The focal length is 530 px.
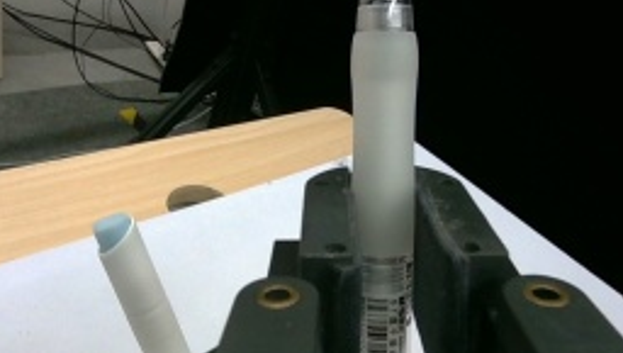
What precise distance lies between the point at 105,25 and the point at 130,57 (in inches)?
6.21

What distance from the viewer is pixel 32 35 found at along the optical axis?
1807mm

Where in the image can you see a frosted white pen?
(380, 186)

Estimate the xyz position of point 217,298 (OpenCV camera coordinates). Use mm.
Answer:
(-54, 71, 311)

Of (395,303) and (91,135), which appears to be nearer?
(395,303)

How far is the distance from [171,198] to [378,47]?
1.084 feet

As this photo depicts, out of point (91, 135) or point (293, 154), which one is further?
point (91, 135)

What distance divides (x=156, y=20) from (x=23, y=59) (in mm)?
453

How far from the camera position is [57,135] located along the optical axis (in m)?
1.44

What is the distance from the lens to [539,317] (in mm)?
63

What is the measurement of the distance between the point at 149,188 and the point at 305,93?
35.98 inches

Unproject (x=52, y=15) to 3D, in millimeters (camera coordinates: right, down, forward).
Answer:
(-899, -559, 1858)

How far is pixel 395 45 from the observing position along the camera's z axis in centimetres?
8.8

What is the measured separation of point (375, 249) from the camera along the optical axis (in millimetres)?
95

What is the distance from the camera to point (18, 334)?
0.26 metres

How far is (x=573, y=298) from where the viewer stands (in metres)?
0.07

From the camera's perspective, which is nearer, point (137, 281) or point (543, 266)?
point (137, 281)

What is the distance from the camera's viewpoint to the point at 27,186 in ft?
1.19
